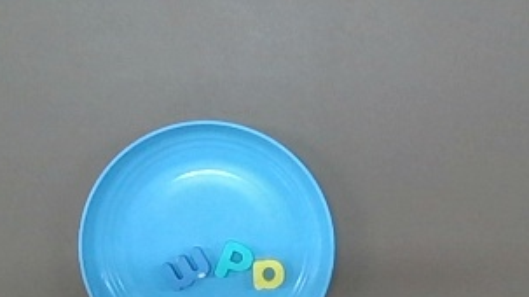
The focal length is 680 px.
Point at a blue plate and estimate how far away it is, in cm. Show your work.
Position in the image: (194, 186)
Opposite edges: (79, 246), (334, 246)
Apparent size = 334 - 79 = 255 px
Actual size ≈ 19.7 cm
Depth = focal length * actual size / apparent size = 680 * 19.7 / 255 = 52.5 cm
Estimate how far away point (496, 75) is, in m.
0.539
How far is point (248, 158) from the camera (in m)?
0.533
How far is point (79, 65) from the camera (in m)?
0.528
